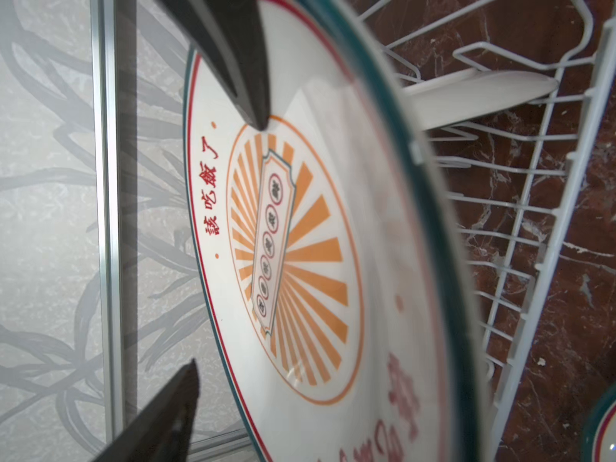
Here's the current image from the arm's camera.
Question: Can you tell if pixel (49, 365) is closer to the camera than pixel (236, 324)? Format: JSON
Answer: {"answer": false}

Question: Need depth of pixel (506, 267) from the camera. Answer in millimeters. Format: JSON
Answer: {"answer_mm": 254}

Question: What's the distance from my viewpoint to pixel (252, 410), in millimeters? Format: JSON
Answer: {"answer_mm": 153}

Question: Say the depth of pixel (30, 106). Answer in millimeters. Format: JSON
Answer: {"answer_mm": 367}

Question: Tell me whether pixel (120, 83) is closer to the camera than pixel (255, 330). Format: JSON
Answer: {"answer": false}

